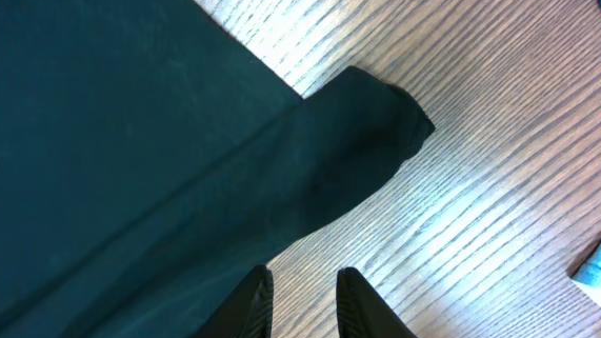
For this image, determine the depth of point [507, 310].
A) 0.096m
B) 0.264m
C) 0.159m
Answer:
B) 0.264m
Depth-wise, point [17, 295] or point [376, 141]: which comes first?
A) point [17, 295]
B) point [376, 141]
Answer:
B) point [376, 141]
Estimate depth: point [595, 122].
A) 0.214m
B) 0.139m
C) 0.090m
Answer:
A) 0.214m
What's the camera's distance to point [59, 4]?
A) 0.221m
B) 0.424m
Answer:
A) 0.221m
Estimate the camera's range to point [163, 38].
A) 0.223m
B) 0.522m
C) 0.146m
D) 0.341m
Answer:
A) 0.223m
Say how far point [59, 4] is from point [376, 141].
A) 0.375m
B) 0.617m
C) 0.228m
Answer:
C) 0.228m
